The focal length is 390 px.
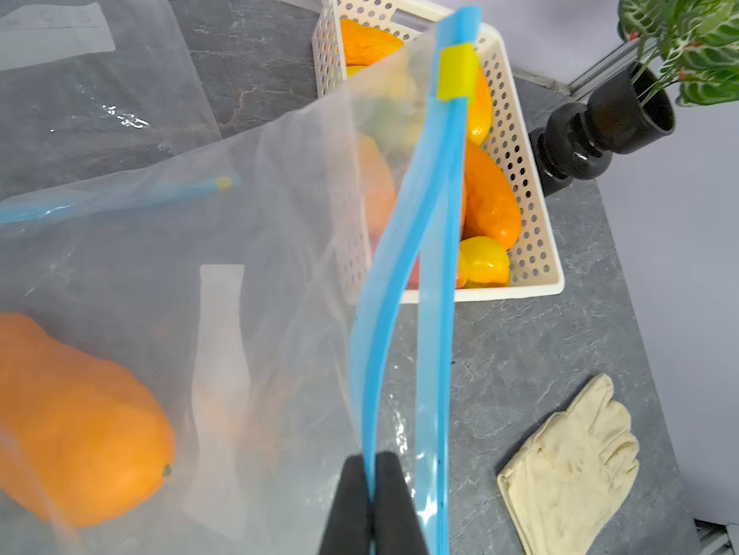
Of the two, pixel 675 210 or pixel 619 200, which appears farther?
pixel 619 200

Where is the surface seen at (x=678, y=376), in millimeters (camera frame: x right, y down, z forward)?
(488, 144, 643)

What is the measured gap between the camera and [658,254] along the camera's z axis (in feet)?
2.156

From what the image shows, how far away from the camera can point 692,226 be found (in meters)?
0.620

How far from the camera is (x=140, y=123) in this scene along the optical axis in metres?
0.346

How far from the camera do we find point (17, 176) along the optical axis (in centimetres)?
29.4

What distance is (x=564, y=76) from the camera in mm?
746

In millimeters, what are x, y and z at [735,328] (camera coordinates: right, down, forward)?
(530, 67, 588)

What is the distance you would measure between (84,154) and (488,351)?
45.2 cm

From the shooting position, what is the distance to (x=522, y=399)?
49.3 centimetres

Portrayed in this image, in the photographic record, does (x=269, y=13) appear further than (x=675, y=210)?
No

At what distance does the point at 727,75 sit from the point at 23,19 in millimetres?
638

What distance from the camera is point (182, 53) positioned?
380 millimetres

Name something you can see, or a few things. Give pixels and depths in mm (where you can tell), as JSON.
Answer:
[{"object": "cream glove", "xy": [572, 472], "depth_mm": 492}, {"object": "blue zipper", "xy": [402, 269]}]

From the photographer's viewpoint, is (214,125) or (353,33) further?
(353,33)

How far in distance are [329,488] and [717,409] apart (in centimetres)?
62.2

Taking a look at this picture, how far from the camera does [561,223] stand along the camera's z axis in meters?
0.622

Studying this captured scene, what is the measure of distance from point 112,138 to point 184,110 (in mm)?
70
